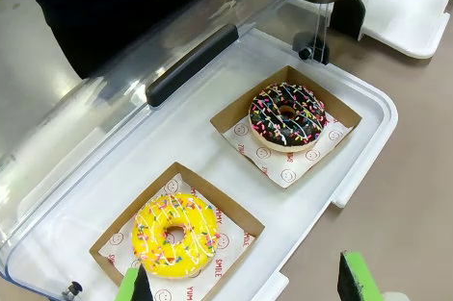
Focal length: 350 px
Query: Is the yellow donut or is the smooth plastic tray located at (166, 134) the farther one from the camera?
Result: That's the smooth plastic tray.
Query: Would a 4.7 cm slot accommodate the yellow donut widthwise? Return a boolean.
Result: False
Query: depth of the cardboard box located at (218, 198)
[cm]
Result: 38.1 cm.
